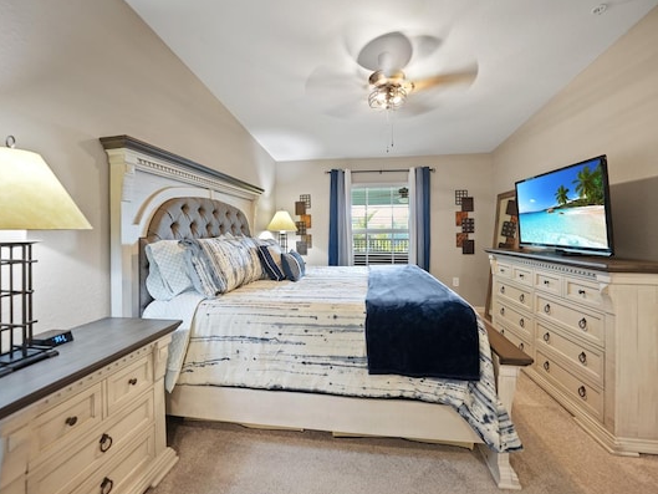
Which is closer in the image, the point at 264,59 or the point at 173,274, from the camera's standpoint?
the point at 173,274

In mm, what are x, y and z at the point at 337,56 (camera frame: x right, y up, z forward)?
(65, 1393, 2002)

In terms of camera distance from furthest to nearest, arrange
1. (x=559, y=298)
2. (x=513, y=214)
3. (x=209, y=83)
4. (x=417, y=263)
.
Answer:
(x=417, y=263) > (x=513, y=214) > (x=209, y=83) > (x=559, y=298)

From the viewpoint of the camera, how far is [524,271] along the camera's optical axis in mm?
2464

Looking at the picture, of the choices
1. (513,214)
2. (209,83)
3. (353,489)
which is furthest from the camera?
(513,214)

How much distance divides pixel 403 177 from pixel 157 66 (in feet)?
11.5

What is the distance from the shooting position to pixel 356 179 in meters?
4.54

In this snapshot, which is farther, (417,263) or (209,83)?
(417,263)

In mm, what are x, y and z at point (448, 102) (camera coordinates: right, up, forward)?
(1177, 1425, 2707)

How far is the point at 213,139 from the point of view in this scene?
8.70 ft

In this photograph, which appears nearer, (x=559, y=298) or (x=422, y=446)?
(x=422, y=446)

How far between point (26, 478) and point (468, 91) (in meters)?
3.45

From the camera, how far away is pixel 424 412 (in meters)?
1.47

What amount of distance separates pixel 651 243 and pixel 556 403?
1.24m

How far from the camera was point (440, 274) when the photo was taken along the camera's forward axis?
4441mm

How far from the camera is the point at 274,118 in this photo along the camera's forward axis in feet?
10.1

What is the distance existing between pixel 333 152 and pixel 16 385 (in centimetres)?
397

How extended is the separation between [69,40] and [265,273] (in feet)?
6.02

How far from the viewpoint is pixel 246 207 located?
3.37 m

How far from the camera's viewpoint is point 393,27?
1.74m

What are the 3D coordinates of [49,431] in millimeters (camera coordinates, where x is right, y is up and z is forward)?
(-883, -579, 901)

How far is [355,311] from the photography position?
61.0 inches

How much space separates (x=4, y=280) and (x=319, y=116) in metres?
2.70
